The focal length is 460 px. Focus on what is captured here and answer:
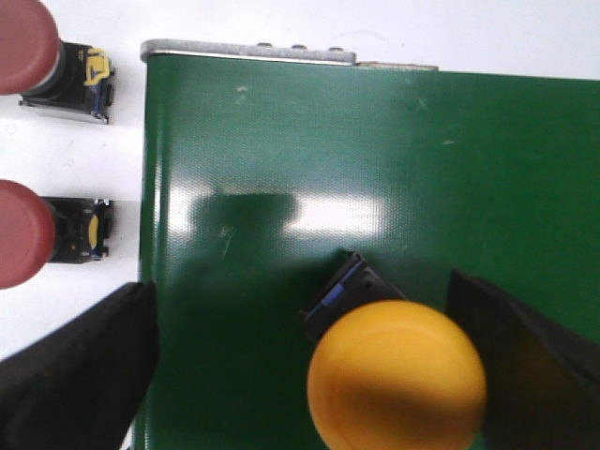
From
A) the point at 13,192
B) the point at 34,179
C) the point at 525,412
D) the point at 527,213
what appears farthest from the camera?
the point at 34,179

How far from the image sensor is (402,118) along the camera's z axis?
177 mm

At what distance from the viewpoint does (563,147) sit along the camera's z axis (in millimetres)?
182

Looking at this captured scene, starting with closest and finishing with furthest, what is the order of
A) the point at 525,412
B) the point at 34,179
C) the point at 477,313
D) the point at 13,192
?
the point at 525,412 → the point at 477,313 → the point at 13,192 → the point at 34,179

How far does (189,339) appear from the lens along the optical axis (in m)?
0.170

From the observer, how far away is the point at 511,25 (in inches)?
10.03

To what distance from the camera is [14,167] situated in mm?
231

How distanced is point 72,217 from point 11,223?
0.034 meters

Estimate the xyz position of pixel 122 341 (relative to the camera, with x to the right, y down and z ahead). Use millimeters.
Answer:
(-36, 28, 94)

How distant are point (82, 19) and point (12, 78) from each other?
0.291ft

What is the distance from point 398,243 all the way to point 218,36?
0.145 meters

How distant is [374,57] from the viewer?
9.77 inches

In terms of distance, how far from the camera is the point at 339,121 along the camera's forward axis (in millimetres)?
175

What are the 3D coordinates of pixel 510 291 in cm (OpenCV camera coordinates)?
(8.1, 3.4, 18.0)

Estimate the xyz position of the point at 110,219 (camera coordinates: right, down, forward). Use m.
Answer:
(-0.096, 0.008, 0.233)

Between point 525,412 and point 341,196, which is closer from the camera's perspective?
point 525,412

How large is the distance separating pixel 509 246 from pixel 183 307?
0.127 metres

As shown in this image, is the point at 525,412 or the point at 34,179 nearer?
the point at 525,412

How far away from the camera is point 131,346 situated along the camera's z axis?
0.323 ft

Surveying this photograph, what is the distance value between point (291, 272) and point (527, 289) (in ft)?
0.303

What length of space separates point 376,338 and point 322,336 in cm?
4.8

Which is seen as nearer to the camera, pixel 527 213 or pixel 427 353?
pixel 427 353

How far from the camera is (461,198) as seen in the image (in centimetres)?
17.9
